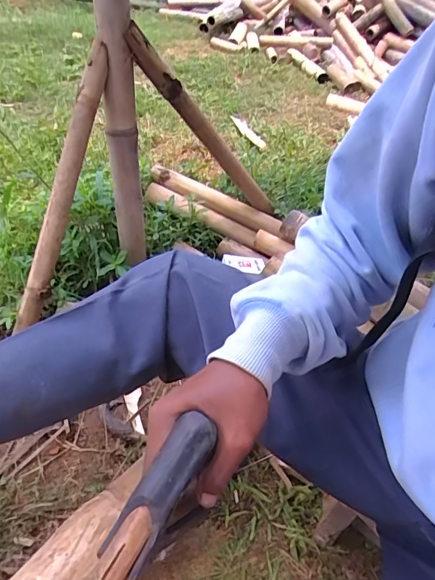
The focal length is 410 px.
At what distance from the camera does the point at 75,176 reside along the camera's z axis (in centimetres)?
71.9

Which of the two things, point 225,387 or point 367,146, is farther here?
point 367,146

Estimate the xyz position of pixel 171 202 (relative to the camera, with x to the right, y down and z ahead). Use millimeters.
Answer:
(-104, -198, 931)

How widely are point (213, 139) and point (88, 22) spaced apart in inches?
74.13

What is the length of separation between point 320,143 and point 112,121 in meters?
0.936

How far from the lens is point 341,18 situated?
6.694 feet

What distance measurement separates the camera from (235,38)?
210.7 centimetres

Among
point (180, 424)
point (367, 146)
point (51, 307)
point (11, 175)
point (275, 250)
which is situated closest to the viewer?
point (180, 424)

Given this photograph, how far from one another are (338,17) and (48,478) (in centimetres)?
233.9

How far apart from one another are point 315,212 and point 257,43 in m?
1.439

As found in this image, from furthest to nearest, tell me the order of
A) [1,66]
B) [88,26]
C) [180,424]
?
1. [88,26]
2. [1,66]
3. [180,424]

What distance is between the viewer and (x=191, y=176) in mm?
1142

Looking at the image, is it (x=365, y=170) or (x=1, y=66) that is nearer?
(x=365, y=170)

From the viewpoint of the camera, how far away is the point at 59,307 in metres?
0.832

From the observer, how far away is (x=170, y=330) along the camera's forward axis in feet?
1.575

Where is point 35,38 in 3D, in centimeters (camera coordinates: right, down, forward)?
(-81.3, -112.0, 183.1)

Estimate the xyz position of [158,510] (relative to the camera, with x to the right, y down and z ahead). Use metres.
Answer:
(-0.039, 0.146, 0.272)

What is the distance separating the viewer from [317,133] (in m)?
1.530

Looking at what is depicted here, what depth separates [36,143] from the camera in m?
1.186

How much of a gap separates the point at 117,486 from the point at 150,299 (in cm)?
25.5

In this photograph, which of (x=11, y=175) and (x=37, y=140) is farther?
(x=37, y=140)

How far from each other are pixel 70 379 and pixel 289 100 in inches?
65.27

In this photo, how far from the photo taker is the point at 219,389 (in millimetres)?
306
